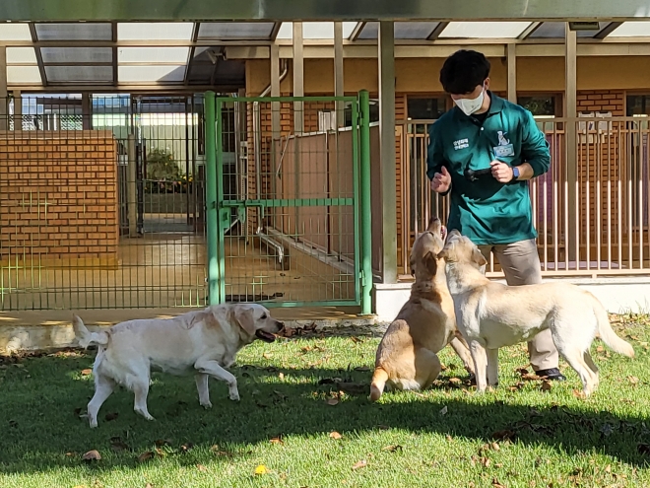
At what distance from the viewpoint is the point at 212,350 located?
6480mm

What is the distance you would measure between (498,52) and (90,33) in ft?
23.4

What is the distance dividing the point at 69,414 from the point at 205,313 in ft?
3.70

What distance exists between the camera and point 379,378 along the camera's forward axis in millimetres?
6219

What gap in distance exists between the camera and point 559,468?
4746 mm

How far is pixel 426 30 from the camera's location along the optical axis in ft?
52.7

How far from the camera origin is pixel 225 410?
6391mm

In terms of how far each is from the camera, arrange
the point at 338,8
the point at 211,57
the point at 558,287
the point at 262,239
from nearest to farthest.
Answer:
the point at 558,287 → the point at 338,8 → the point at 262,239 → the point at 211,57

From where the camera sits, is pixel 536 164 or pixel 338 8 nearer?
pixel 536 164

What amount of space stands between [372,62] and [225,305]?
12.4 metres

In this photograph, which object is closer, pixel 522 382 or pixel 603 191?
pixel 522 382

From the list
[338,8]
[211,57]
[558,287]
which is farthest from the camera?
[211,57]

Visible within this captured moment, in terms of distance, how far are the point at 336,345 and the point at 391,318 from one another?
4.45ft

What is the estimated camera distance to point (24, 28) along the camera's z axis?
16.6 m

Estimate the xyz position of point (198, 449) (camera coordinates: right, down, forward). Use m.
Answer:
(-0.71, 1.15, 5.46)

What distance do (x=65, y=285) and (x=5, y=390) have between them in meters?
5.79

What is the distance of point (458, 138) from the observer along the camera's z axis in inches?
256

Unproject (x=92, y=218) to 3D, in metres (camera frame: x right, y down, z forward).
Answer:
(-3.63, -0.40, 15.12)

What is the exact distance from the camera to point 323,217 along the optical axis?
45.5ft

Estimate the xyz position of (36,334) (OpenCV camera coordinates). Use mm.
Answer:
(-2816, 886, 9484)

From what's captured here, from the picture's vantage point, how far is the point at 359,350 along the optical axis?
28.2 ft

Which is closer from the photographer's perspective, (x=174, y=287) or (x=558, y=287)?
(x=558, y=287)

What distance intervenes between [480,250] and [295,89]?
393 inches
